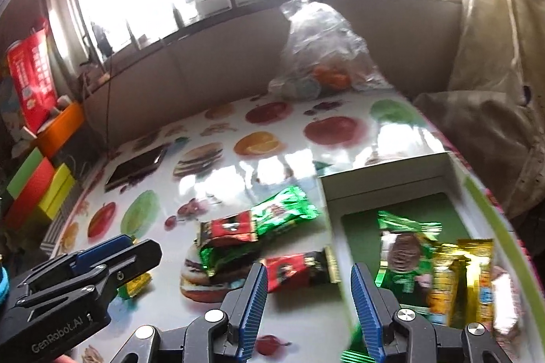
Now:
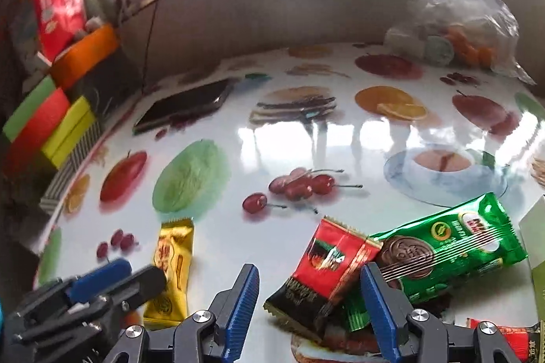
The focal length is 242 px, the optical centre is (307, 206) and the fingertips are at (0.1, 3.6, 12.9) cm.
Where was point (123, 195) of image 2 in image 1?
[103, 231]
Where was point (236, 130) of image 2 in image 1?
[165, 182]
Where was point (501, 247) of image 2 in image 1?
[291, 214]
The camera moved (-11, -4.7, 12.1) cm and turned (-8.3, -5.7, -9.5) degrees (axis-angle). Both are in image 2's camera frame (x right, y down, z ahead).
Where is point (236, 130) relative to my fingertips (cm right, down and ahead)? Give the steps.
Match in image 1: (165, 182)
Lens distortion: too large to triangulate
Depth ≈ 23.4 cm
Right of the camera ≈ -7.3 cm
Down from the camera ≈ -7.9 cm
From the fingertips = (right, down, depth) - fingertips = (-7.3, -7.9, 23.4) - (0.1, 3.6, 12.9) = (-7.4, -11.5, 10.5) cm
Between the fingers? no
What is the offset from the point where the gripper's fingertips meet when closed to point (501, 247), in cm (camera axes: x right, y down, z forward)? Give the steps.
Match in image 1: (291, 214)
Lens distortion: too large to triangulate
Depth ≈ 11.1 cm
Right of the camera ≈ 11.8 cm
Down from the camera ≈ 2.5 cm
From the fingertips = (right, down, depth) - fingertips = (11.8, 2.5, 11.1) - (0.1, 3.6, 12.9) = (11.7, -1.1, -1.8) cm
Between the fingers? no
